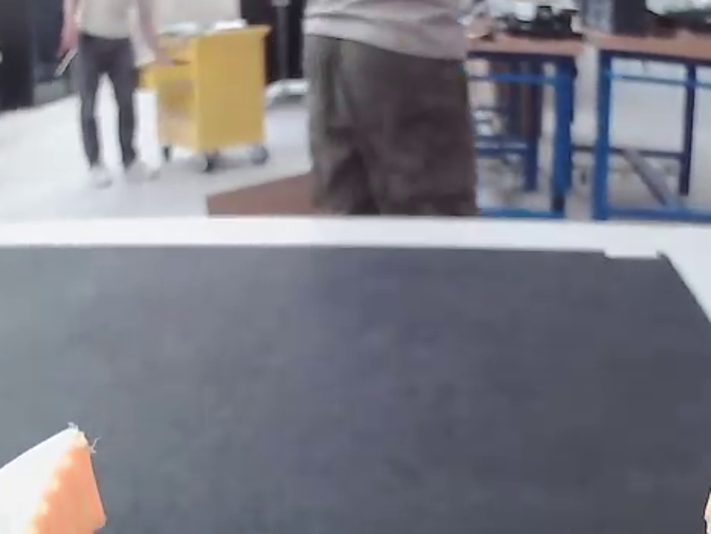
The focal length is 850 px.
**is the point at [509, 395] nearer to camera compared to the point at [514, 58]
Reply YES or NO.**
YES

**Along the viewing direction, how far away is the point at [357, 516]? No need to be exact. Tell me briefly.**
The depth is 0.49 m.

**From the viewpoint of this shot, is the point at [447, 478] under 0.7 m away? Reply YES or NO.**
YES

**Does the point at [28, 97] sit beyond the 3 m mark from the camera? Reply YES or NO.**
YES

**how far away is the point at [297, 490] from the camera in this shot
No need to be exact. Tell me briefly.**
0.52 m, roughly.

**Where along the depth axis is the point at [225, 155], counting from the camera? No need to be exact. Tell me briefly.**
About 5.84 m from the camera.

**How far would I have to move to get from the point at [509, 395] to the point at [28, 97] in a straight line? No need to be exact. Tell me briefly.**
It's about 7.76 m.

